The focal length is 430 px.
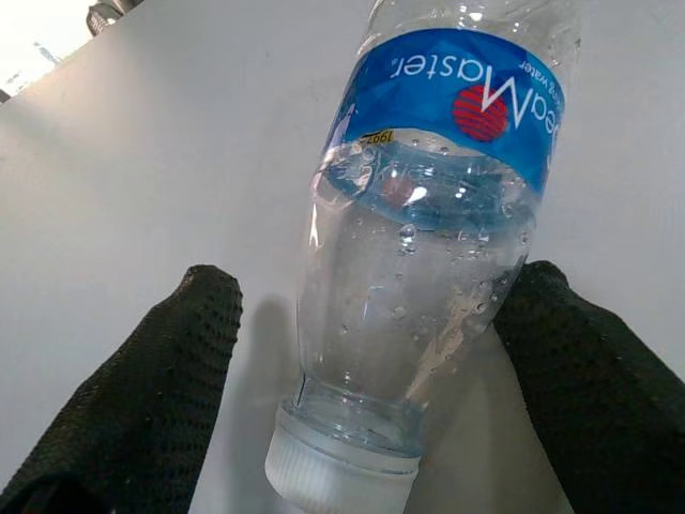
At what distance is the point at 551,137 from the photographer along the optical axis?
9.0 cm

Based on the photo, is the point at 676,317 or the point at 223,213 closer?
the point at 676,317

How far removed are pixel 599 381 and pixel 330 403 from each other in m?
0.046

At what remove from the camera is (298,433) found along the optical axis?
0.256ft

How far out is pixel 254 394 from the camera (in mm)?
116

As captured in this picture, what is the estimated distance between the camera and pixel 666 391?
0.061 meters

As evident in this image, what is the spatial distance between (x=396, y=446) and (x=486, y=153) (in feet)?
0.192

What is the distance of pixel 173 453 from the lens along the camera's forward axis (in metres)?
0.068

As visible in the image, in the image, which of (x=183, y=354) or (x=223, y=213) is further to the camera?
(x=223, y=213)

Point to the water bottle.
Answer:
(428, 214)

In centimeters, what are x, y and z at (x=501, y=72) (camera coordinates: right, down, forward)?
(3.1, -3.5, 8.5)

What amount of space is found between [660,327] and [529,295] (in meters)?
0.021

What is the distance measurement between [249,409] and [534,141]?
0.094 metres

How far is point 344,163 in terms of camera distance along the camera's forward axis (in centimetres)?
8.6

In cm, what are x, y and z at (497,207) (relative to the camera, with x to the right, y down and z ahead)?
(2.8, -0.8, 8.0)

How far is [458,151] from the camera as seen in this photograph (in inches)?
3.24

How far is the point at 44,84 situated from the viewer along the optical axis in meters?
0.331

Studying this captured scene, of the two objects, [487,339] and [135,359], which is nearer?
[135,359]
